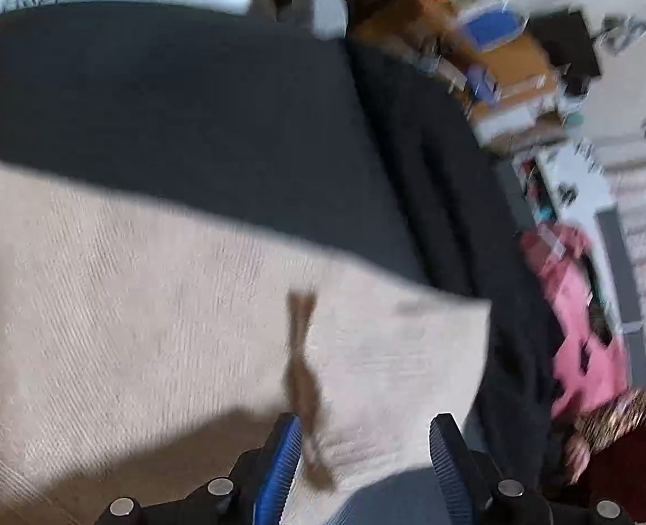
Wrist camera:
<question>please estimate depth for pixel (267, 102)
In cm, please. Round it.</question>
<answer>Around 19 cm.</answer>
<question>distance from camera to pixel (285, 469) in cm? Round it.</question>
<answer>Maybe 9 cm.</answer>
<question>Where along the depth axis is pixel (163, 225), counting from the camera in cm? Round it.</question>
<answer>Approximately 13 cm.</answer>
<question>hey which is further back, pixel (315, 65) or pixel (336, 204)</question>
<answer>The farther one is pixel (315, 65).</answer>
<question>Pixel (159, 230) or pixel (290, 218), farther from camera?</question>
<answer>Pixel (290, 218) sits farther back.</answer>
